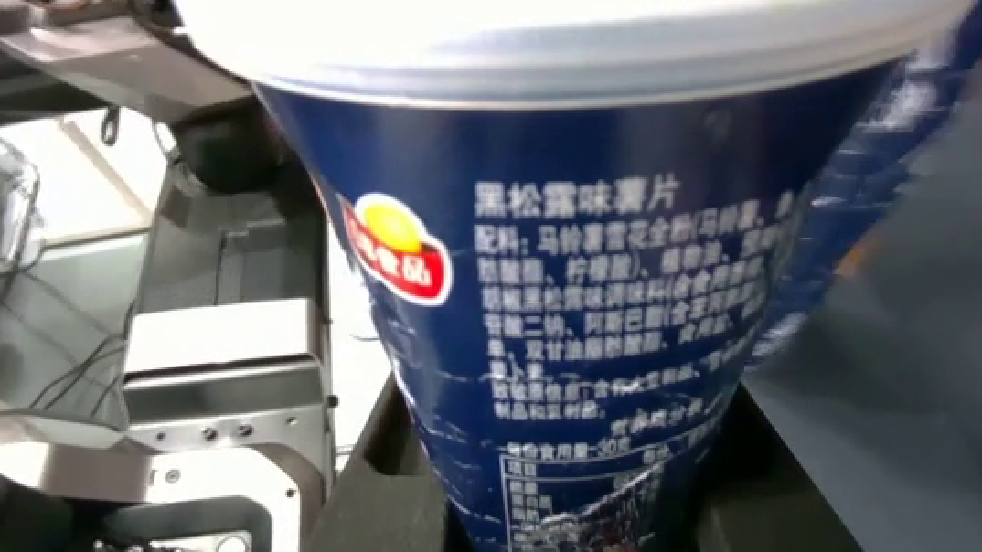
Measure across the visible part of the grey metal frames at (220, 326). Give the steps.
True span ~ 14.5 cm
Edges: (128, 326), (328, 326)
Apparent span = 328 - 128 = 200 px
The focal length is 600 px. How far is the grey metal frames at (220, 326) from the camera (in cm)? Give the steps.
Depth = focal length * true span / apparent span = 600 * 14.5 / 200 = 43.5 cm
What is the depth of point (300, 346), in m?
0.44
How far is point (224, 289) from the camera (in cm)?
47.1
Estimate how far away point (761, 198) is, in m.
0.05
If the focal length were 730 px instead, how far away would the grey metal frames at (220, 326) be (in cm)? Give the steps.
Depth = focal length * true span / apparent span = 730 * 14.5 / 200 = 52.9 cm
